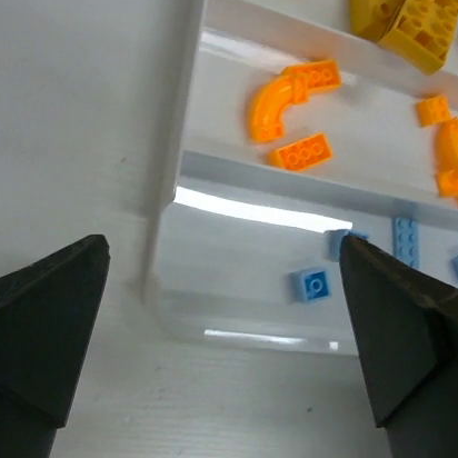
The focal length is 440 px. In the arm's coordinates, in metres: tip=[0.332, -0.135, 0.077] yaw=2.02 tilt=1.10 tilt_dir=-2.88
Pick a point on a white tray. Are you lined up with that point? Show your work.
White tray: pixel (217, 279)
Going straight down, the gripper lands at: (184, 254)
Offset right in the image ≈ 0.018 m
Offset up in the image ≈ -0.012 m
Image right, in the arm's axes = (cos(yaw), sin(yaw)) = (cos(2.02), sin(2.02)) = (-0.434, 0.901)
Image up, in the arm's axes = (-sin(yaw), cos(yaw)) = (-0.901, -0.434)
Move = offset right × image right + offset up × image up = 0.018 × (-0.434, 0.901) + (-0.012) × (-0.901, -0.434) = (0.003, 0.021) m
New position = tip + move = (0.332, -0.135) + (0.003, 0.021) = (0.335, -0.114) m
Distance to move = √(0.003² + 0.021²) = 0.021 m
Lined up (within 0.02 m)? 0.021 ≥ 0.02, so no
